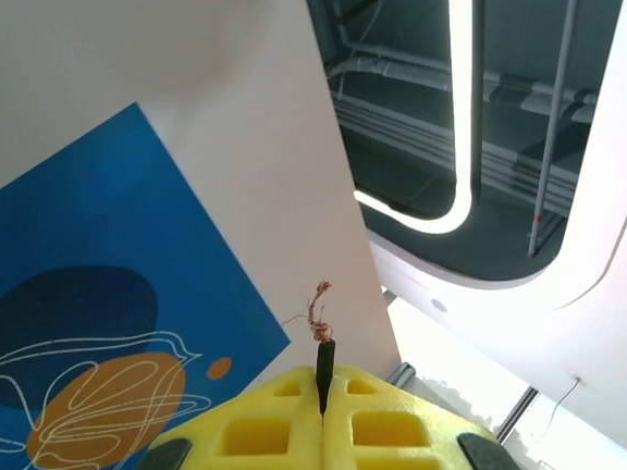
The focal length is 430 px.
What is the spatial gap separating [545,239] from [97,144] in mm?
2460

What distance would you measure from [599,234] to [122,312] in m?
1.788

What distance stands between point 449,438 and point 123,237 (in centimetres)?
37.1

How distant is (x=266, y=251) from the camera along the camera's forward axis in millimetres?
515

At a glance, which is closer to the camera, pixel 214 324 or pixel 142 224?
pixel 142 224

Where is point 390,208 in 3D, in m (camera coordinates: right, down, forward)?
(0.501, -0.174, 2.795)

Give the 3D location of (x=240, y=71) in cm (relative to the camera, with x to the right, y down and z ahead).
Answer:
(-6.6, -14.8, 38.5)

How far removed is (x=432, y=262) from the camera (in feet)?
9.326

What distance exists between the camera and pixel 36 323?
361 millimetres

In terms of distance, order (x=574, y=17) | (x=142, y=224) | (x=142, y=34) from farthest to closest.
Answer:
(x=574, y=17) > (x=142, y=224) > (x=142, y=34)

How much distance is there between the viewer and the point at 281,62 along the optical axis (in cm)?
41.1

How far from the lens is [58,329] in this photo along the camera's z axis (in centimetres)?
37.6

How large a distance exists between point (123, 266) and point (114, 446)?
238 millimetres

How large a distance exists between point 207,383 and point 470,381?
3157 mm

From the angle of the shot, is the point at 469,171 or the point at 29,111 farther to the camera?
the point at 469,171

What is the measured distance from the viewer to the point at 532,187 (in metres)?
2.227

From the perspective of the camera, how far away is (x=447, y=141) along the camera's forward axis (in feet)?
8.206

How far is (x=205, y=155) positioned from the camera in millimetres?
400

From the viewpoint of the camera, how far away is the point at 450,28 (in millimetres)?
1524

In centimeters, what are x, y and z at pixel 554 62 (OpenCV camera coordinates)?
(100.2, -71.7, 174.6)

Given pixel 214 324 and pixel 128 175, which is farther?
pixel 214 324

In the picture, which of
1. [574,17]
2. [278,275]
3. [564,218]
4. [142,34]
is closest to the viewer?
[142,34]

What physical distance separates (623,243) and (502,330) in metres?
1.184
